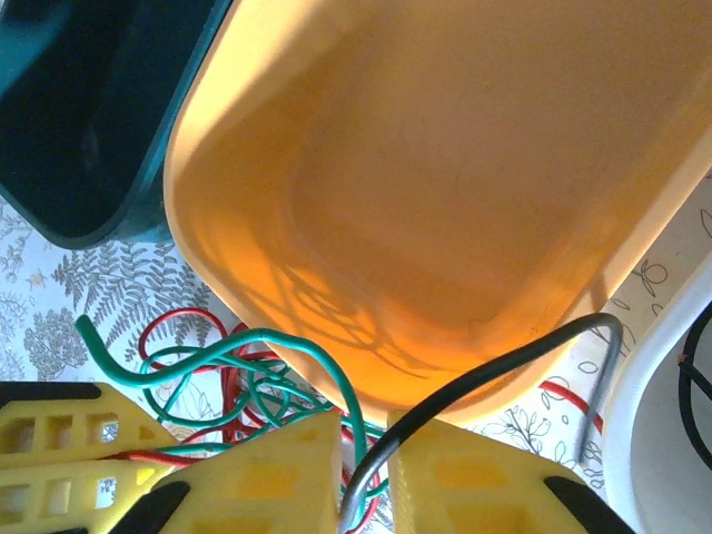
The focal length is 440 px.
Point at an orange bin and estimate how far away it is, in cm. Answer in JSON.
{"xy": [445, 167], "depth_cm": 18.9}
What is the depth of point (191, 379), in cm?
24.6
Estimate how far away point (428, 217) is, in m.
0.190
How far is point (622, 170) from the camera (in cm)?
15.8
